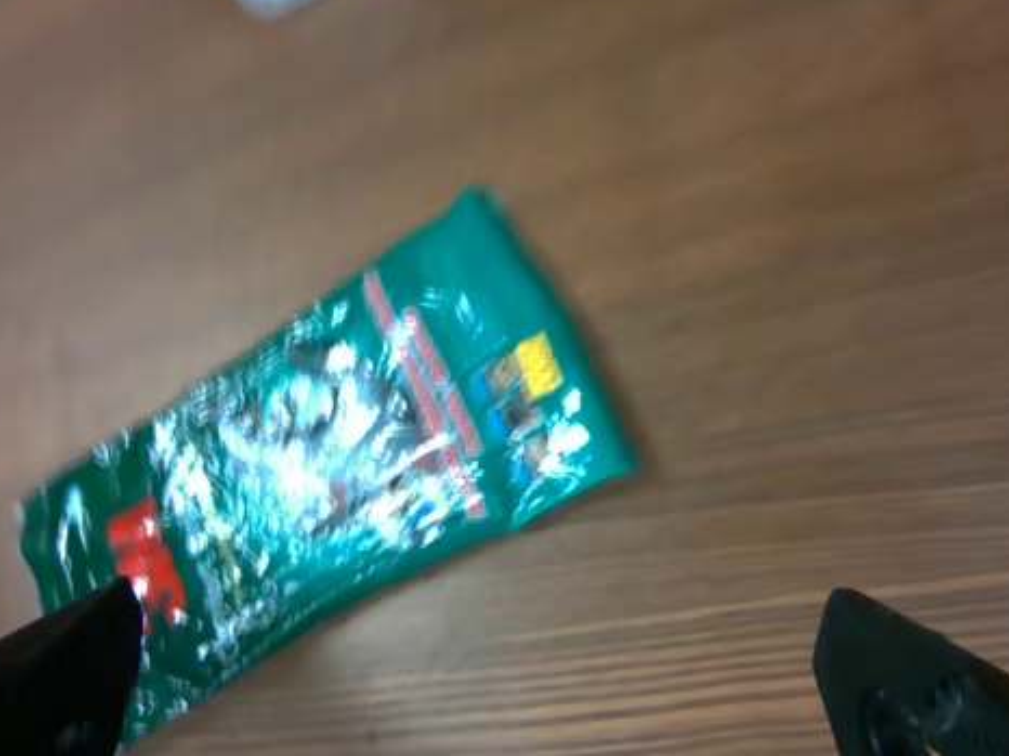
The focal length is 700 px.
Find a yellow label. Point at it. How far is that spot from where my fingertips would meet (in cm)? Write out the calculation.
Where the fingertips would meet: at (476, 623), depth ~ 9.5 cm
Yellow label: at (535, 358), depth ~ 26.3 cm
Ahead = object depth - fingertip depth = 26.3 - 9.5 = 16.8 cm
Right of the fingertips ~ 2.2 cm
Down from the fingertips ~ -3.7 cm
Total distance = sqrt(ahead**2 + right**2 + down**2) = sqrt(16.8**2 + 2.2**2 + (-3.7)**2) = 17.3 cm
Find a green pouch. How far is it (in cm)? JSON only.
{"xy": [405, 427], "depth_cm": 28.1}
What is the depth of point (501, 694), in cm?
25.7
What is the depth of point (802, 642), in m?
0.224
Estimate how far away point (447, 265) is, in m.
0.288
